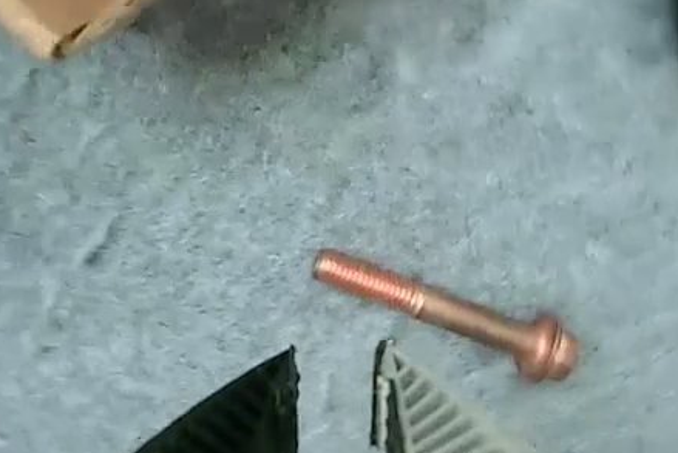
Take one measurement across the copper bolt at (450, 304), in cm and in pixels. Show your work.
True size ≈ 7.6 cm
Edge pixels: (330, 248), (573, 363)
Size in the image = √((573 - 330)² + (363 - 248)²) = 269 px
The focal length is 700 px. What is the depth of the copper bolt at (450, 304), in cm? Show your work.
Depth = focal length · true size / size in the image = 700 · 7.6 / 269 = 19.8 cm
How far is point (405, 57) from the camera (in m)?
0.164
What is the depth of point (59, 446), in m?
0.216
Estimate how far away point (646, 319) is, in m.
0.200
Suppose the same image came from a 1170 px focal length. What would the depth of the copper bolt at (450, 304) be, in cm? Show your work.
Depth = focal length · true size / size in the image = 1170 · 7.6 / 269 = 33.1 cm
